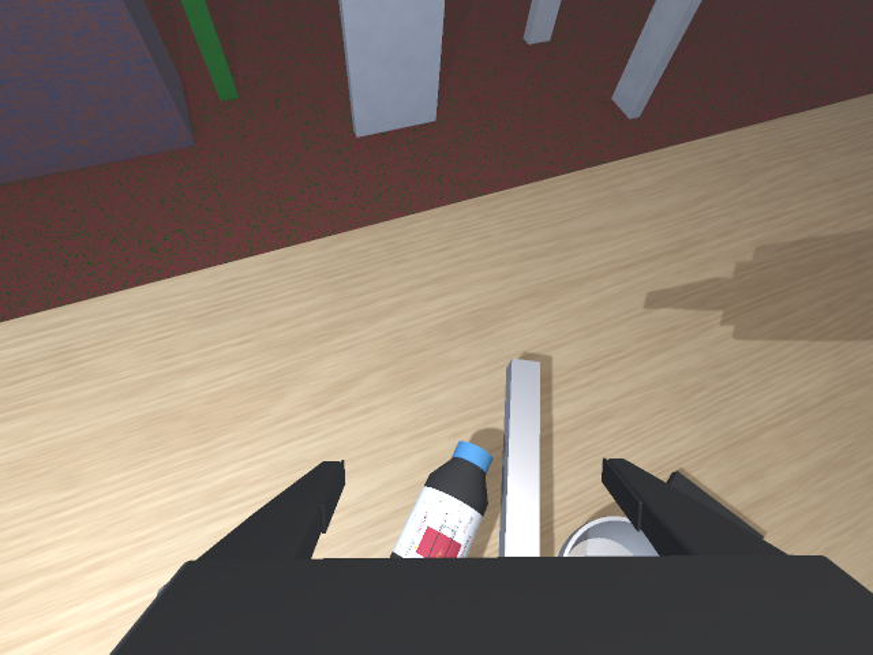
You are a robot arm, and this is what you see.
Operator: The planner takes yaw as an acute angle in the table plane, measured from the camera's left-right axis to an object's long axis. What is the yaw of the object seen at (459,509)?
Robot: about 64 degrees
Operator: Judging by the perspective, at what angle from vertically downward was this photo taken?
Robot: about 28 degrees
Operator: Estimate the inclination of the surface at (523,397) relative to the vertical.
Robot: about 90 degrees
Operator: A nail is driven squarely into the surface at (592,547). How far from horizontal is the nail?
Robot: about 90 degrees
